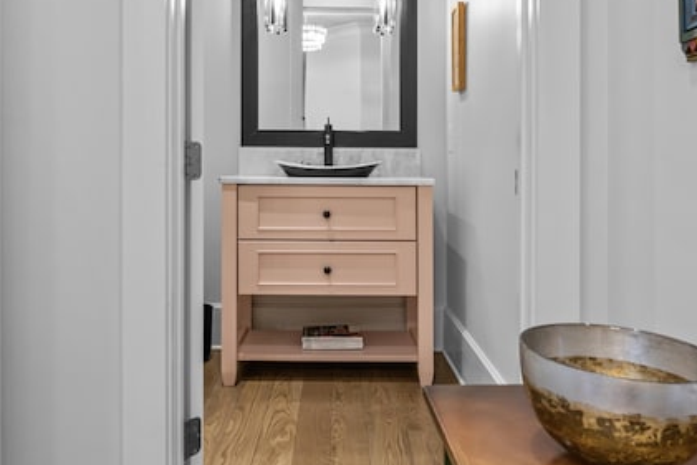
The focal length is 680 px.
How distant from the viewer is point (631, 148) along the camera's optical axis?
4.00ft

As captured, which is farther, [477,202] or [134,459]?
[477,202]

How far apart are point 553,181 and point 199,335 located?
2.77ft

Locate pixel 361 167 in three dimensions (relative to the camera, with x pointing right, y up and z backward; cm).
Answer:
(6, 29, -299)

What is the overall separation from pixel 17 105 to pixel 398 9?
2263 mm

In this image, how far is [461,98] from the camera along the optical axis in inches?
116

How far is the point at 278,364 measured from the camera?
10.2ft

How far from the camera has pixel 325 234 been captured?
276 centimetres

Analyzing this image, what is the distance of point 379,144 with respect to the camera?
3.32 metres

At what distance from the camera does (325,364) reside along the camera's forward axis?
10.3 feet

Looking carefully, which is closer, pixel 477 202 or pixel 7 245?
pixel 7 245

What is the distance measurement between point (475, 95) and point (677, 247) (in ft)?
5.43

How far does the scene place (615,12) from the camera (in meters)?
1.28

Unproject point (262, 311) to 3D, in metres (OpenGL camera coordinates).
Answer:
(-0.42, -0.39, -3.35)

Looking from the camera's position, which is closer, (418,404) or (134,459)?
(134,459)

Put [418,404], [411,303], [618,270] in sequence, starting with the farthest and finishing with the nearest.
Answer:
1. [411,303]
2. [418,404]
3. [618,270]

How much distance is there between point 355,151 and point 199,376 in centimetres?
195

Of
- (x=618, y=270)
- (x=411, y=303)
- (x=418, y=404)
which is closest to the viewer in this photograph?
(x=618, y=270)

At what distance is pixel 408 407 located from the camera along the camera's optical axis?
2571mm

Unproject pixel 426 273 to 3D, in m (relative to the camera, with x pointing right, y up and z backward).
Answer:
(0.32, -0.17, -2.76)

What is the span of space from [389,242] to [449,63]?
3.36 ft

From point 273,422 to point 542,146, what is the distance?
1501mm

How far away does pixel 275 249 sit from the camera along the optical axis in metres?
2.76
